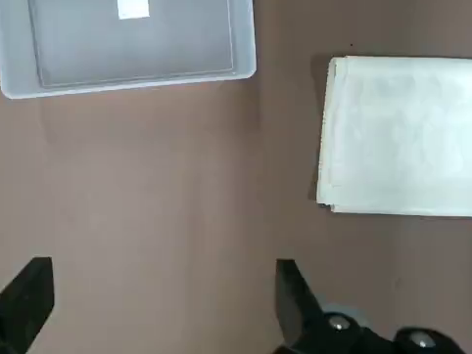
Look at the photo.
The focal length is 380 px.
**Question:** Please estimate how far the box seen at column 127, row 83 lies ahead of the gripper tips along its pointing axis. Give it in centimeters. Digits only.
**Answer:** 35.0

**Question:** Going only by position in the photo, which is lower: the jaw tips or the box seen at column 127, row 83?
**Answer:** the jaw tips

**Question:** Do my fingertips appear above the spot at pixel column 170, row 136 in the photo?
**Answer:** no

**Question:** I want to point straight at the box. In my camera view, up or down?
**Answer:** up

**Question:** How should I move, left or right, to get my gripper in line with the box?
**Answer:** left

